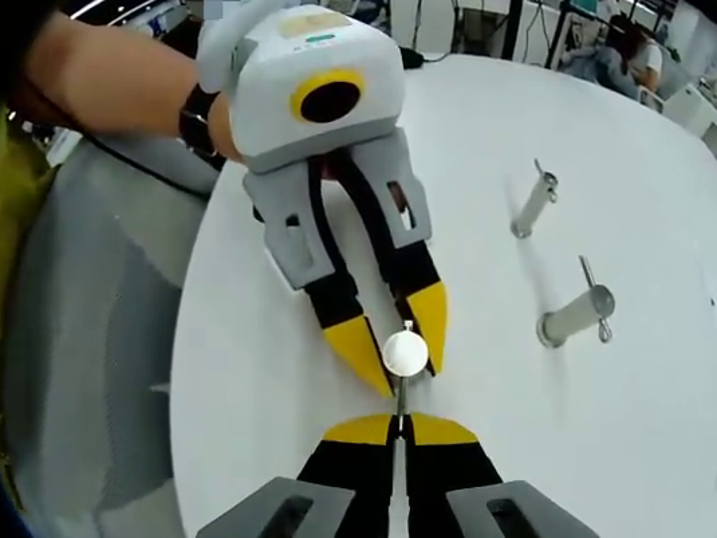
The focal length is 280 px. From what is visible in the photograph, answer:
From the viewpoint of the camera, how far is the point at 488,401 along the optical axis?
0.498ft

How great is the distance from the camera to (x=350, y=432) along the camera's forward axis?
84mm

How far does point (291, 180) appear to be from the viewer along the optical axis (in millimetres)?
127

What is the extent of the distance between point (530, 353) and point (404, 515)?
0.138 meters

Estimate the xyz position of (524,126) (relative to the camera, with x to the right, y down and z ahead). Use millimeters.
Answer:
(192, -177, 268)

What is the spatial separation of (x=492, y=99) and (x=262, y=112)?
1.134ft

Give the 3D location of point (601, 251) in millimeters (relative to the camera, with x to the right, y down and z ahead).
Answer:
(214, -21, 185)

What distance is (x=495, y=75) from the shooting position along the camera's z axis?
0.334 metres

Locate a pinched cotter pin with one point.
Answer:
[402,403]

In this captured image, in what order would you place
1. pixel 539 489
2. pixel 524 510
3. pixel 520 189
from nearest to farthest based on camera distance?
pixel 524 510 → pixel 539 489 → pixel 520 189

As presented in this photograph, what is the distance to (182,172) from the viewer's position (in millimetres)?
253

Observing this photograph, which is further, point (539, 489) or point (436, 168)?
point (436, 168)

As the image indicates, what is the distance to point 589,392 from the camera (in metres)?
0.138

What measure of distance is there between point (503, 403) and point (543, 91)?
44.7 cm

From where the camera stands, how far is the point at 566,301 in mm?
172

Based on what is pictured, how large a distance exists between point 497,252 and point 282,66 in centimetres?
19.0

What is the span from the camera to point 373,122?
107 mm

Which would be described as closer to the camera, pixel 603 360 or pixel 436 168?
pixel 603 360
